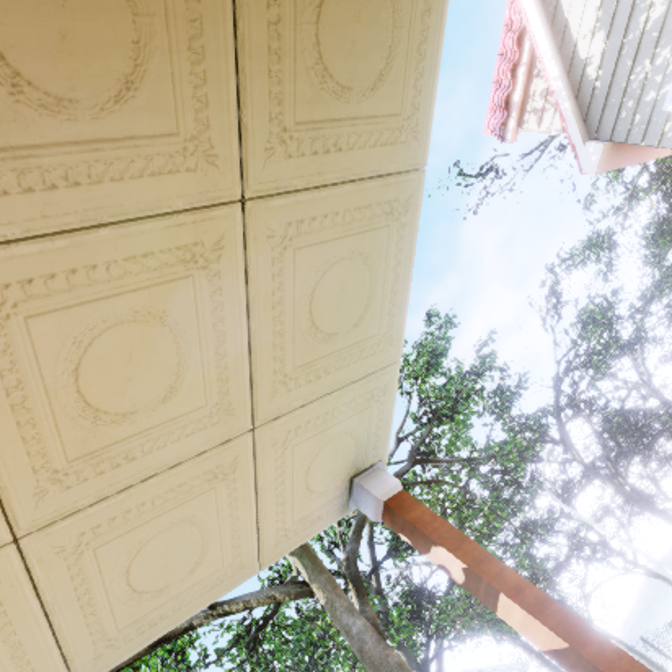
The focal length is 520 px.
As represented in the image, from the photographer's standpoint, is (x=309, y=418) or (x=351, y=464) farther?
(x=351, y=464)

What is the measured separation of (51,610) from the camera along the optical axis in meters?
1.88

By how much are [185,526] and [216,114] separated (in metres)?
1.66

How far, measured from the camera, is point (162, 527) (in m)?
2.13

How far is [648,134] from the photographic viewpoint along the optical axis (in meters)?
9.10

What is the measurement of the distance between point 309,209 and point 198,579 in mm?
1804

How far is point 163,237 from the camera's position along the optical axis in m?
1.68

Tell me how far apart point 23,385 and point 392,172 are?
5.43 feet

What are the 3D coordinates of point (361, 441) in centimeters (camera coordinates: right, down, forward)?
(13, 61, 295)

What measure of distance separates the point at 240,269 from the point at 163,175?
45cm

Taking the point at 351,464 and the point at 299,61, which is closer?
the point at 299,61

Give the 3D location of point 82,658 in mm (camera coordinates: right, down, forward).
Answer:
(-1103, 1398, 2077)

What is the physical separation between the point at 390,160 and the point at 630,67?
28.8ft

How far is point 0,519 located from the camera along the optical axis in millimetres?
1612

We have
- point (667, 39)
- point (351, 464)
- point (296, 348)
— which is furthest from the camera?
point (667, 39)

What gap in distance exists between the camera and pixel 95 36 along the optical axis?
1360 mm

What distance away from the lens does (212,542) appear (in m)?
2.39

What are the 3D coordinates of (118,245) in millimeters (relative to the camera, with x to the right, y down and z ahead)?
(-673, -271, 1583)

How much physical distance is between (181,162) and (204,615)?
928cm

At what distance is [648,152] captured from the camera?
1077cm

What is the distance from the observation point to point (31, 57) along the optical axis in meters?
1.28

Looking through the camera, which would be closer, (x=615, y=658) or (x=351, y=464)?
(x=615, y=658)

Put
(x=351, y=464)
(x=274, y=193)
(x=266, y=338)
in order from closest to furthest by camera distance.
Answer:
1. (x=274, y=193)
2. (x=266, y=338)
3. (x=351, y=464)
